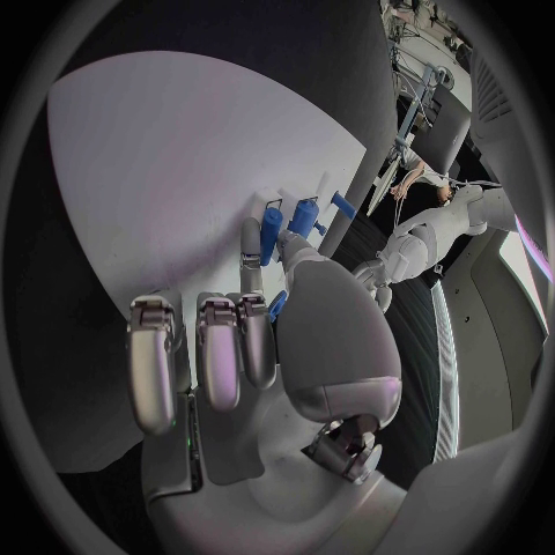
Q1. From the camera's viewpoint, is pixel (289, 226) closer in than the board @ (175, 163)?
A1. no

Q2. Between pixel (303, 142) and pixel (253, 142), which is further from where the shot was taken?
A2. pixel (303, 142)

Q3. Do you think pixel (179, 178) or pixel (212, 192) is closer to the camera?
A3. pixel (179, 178)

